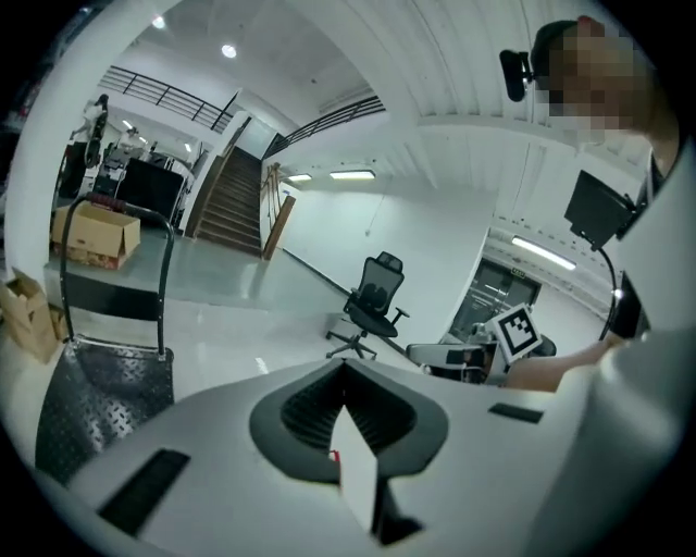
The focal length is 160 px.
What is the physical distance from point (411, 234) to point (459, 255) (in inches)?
32.94

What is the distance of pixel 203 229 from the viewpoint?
220.1 centimetres

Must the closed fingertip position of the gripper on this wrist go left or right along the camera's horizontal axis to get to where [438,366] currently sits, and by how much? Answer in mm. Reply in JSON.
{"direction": "right", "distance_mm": 128}

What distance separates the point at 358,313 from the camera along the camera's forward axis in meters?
1.546

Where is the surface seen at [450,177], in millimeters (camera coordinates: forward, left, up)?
(2139, -1696, 1624)

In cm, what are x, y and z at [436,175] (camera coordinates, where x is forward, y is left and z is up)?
(220.5, -147.4, 166.6)

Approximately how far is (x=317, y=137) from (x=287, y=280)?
303.5 centimetres

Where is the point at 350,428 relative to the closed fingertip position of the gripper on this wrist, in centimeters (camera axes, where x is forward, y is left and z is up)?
(79.4, -3.0, -97.8)

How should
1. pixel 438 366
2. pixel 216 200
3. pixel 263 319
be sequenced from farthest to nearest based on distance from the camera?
pixel 216 200 → pixel 263 319 → pixel 438 366

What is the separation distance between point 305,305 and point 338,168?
344.3 centimetres

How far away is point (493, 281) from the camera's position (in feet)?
11.778

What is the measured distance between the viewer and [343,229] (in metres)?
3.587

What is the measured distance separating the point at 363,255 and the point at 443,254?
142.2 centimetres

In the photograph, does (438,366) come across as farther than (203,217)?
No

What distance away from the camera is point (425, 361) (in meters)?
0.213

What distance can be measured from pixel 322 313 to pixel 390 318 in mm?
1278

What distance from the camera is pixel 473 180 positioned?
6.199 feet

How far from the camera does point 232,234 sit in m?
2.619

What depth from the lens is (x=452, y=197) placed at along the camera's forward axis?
221.4 centimetres

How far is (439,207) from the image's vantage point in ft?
7.653

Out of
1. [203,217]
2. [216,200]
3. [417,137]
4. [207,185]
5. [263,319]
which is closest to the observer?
[263,319]

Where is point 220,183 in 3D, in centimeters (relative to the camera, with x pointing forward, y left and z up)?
(303.5, 297.0, 227.4)

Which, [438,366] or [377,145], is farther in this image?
[377,145]

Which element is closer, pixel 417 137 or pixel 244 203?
pixel 417 137

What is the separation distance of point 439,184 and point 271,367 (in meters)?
3.405

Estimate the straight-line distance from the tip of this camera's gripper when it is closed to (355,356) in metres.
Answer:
1.812

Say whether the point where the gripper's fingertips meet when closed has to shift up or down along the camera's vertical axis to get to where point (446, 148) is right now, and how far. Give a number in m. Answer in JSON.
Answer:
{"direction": "up", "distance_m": 1.790}
